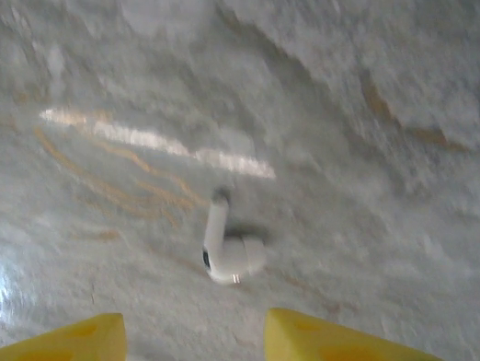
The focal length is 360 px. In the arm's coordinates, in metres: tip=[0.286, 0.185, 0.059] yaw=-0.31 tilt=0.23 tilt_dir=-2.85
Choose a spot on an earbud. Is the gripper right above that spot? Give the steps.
Earbud: pixel (233, 258)
Spot straight below the gripper: (217, 222)
Offset right in the picture ≈ 0.007 m
Offset up in the picture ≈ -0.015 m
Picture right, in the arm's axes = (cos(yaw), sin(yaw)) = (cos(-0.31), sin(-0.31)) = (0.952, -0.305)
Picture up, in the arm's axes = (-sin(yaw), cos(yaw)) = (0.305, 0.952)
Move = offset right * picture right + offset up * picture up = 0.007 * (0.952, -0.305) + (-0.015) * (0.305, 0.952) = (0.002, -0.016) m
Goal = tip + move = (0.286, 0.185) + (0.002, -0.016) = (0.288, 0.169) m
Length of the move = sqrt(0.002^2 + (-0.016)^2) = 0.016 m
Lined up (within 0.02 m)? 0.016 < 0.02, so yes
